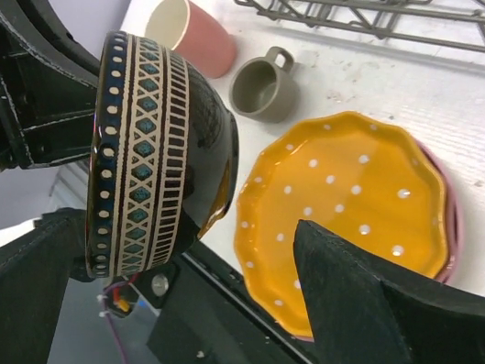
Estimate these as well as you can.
- Which is the farther of the scalloped orange dotted plate at x=347, y=204 and the pink cup from the gripper's fingertips?
A. the scalloped orange dotted plate B. the pink cup
- B
- Of the pink plate at x=450, y=222 and the dark brown patterned bowl at x=159, y=153, which one is farther from the gripper's fingertips?
A. the dark brown patterned bowl B. the pink plate
- B
